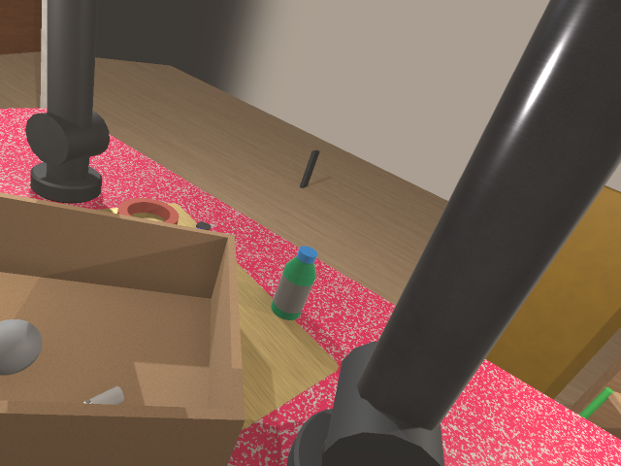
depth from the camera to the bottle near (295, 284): 61 cm
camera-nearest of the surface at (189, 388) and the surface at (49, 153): the surface at (189, 388)
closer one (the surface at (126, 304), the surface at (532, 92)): the surface at (532, 92)
